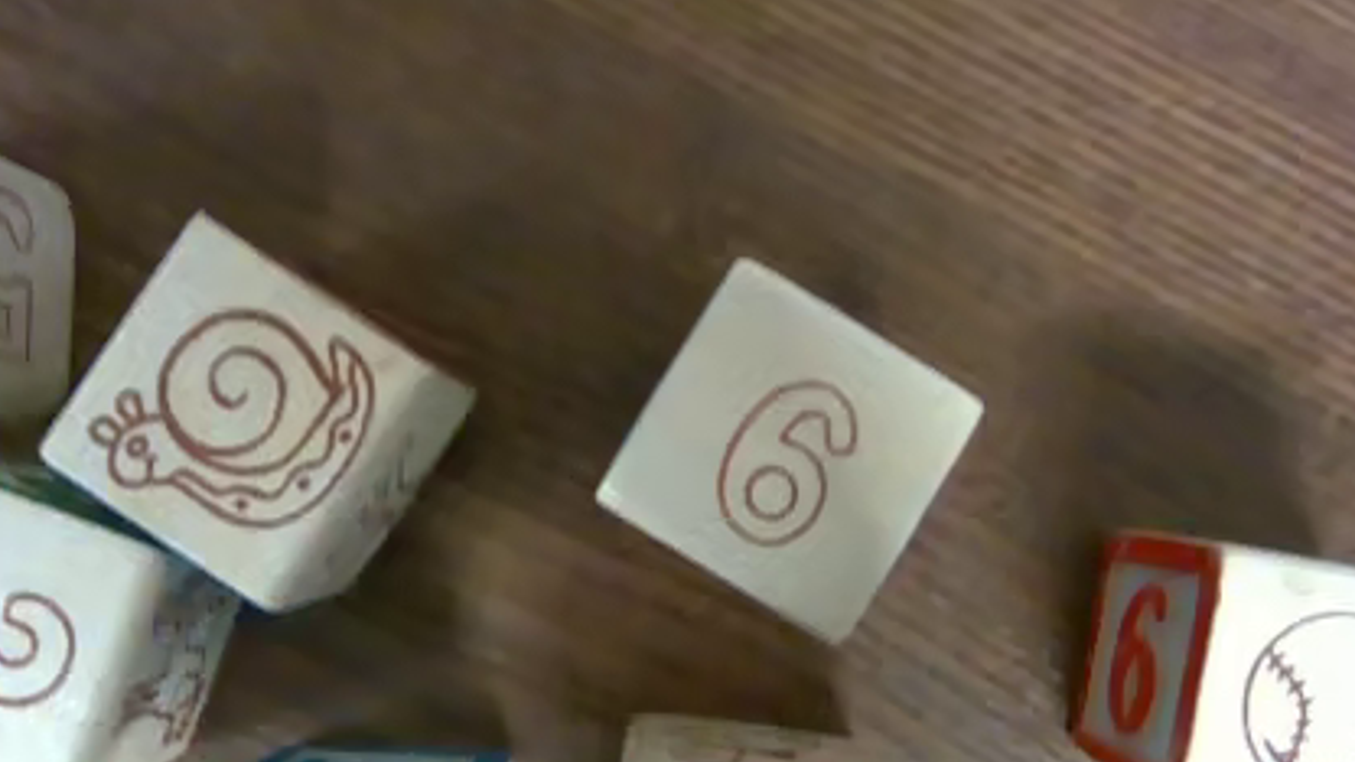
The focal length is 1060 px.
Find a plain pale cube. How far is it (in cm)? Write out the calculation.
Location: (799, 431)
Endpoints: (665, 375), (915, 527)
Size in the image = √((915 − 665)² + (527 − 375)²) = 293 px
Actual size ≈ 3.0 cm
Distance from the camera = focal length × actual size ÷ size in the image = 1060 × 3.0 ÷ 293 = 10.9 cm
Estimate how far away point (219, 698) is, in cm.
13.9
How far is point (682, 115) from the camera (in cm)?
14.1
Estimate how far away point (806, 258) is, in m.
0.14
